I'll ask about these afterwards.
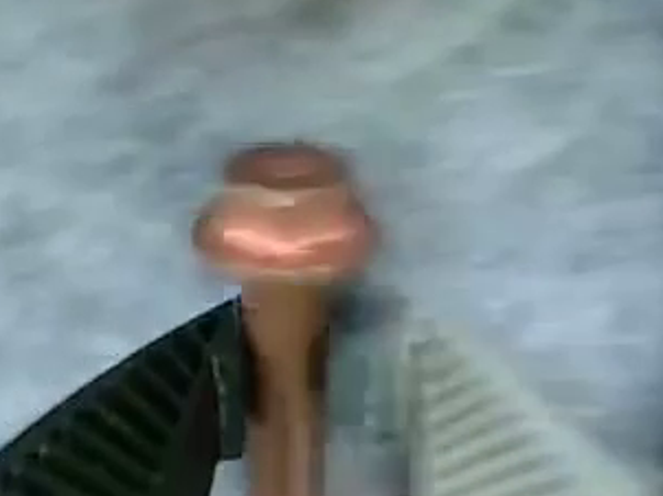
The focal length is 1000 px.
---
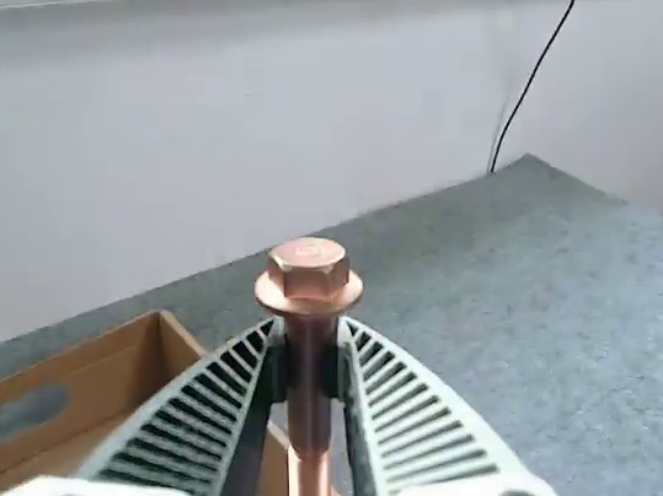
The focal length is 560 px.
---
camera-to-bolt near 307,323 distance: 4.2 in
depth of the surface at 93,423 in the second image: 12.9 in
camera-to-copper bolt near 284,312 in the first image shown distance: 4.3 in
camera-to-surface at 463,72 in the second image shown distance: 22.3 in
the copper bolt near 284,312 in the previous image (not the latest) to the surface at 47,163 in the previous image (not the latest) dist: 1.2 in
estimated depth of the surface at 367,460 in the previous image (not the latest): 4.9 in
